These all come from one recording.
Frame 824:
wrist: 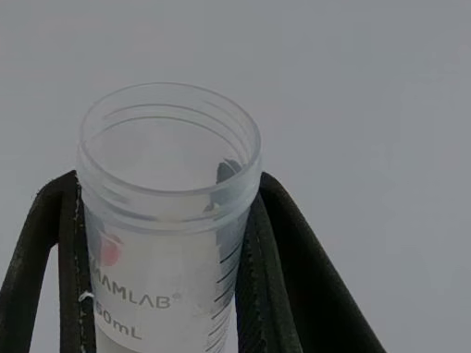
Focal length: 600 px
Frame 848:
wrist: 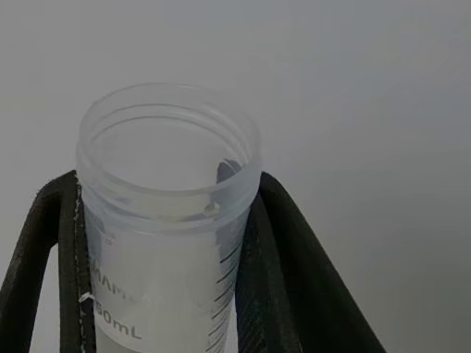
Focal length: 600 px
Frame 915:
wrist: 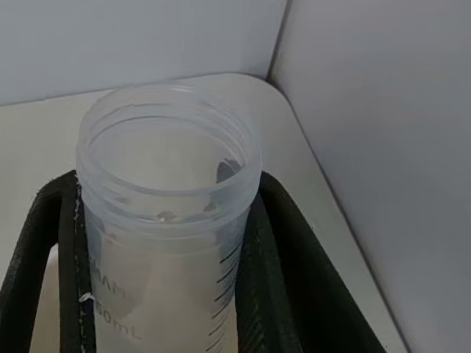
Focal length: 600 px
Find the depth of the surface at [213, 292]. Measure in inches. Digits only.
4.6
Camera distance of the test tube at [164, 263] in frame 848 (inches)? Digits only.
5.6
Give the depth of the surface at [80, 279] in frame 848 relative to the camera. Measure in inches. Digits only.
5.1
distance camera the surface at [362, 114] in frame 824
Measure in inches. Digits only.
14.0
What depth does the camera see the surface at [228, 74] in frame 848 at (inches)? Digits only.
11.0
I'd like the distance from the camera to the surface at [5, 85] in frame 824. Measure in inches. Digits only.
15.5
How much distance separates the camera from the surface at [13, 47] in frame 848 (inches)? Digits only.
10.4
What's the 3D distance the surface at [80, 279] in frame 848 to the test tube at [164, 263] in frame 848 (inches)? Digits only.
0.8
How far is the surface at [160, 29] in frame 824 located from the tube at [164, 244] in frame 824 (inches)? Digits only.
10.6
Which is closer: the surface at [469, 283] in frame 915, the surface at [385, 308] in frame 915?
surface at [469, 283] in frame 915
